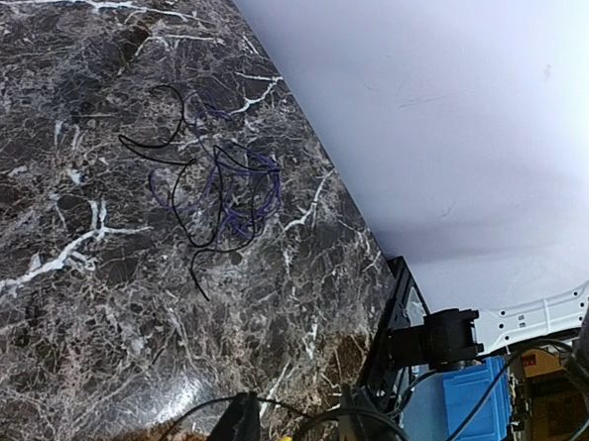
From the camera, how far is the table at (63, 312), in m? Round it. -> 0.19 m or so.
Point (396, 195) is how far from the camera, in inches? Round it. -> Around 24 in.
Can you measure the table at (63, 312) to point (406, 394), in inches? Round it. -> Straight line: 20 in.
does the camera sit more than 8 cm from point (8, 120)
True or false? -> True
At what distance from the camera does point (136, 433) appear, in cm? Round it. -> Estimated at 19 cm.
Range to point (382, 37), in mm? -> It's roughly 497 mm from the lens.
